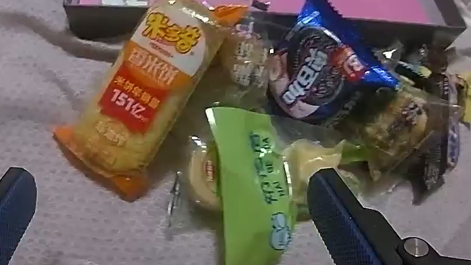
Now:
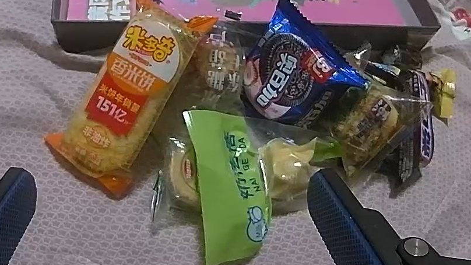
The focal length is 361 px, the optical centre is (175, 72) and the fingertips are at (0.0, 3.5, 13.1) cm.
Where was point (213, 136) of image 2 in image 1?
[237, 136]
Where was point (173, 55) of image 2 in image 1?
[198, 46]
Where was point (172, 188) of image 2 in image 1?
[191, 190]
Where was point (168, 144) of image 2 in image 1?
[187, 143]
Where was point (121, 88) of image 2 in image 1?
[139, 80]
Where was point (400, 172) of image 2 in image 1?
[425, 178]
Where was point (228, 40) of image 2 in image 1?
[256, 32]
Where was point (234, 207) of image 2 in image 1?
[257, 213]
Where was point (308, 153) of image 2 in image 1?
[335, 156]
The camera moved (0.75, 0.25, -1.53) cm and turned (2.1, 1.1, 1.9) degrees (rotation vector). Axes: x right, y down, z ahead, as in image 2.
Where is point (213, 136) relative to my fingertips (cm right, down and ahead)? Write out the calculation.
Match in image 1: (237, 136)
Lens distortion: small
With the camera's turn undone = (237, 136) rotated by (-2.1, -1.1, -1.9) degrees = (233, 148)
Shift in x = 233 − 213 = 20 px
Pixels from centre = 233 − 175 = 58 px
Depth = (focal length × move right − pixels from centre × move ahead) / shift = (361 × 0.75 − 58 × (-1.53)) / 20 = (270.75 − (-88.74)) / 20 = 359.49 / 20 = 18.0 cm
Right of the camera = (x − centre x) × depth / focal length = (213 − 175) × 18.0 / 361 = 1.9 cm
Down from the camera = (y − centre y) × depth / focal length = (136 − 72) × 18.0 / 361 = 3.2 cm
From the fingertips = (right, down, depth) − fingertips = (1.9, 3.2, 18.0) − (0.0, 3.5, 13.1) = (1.9, -0.3, 4.9) cm
Between the fingers? no
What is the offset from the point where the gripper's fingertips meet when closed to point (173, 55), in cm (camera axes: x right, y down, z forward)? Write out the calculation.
Match in image 1: (198, 46)
Lens distortion: small
With the camera's turn undone = (198, 46) rotated by (-2.1, -1.1, -1.9) degrees = (190, 59)
Shift in x = 190 − 173 = 17 px
Pixels from centre = 190 − 175 = 15 px
Depth = (focal length × move right − pixels from centre × move ahead) / shift = (361 × 0.75 − 15 × (-1.53)) / 17 = (270.75 − (-22.95)) / 17 = 293.7 / 17 = 17.3 cm
Right of the camera = (x − centre x) × depth / focal length = (173 − 175) × 17.3 / 361 = -0.1 cm
Down from the camera = (y − centre y) × depth / focal length = (55 − 72) × 17.3 / 361 = -0.8 cm
From the fingertips = (right, down, depth) − fingertips = (-0.1, -0.8, 17.3) − (0.0, 3.5, 13.1) = (-0.1, -4.3, 4.2) cm
Between the fingers? no
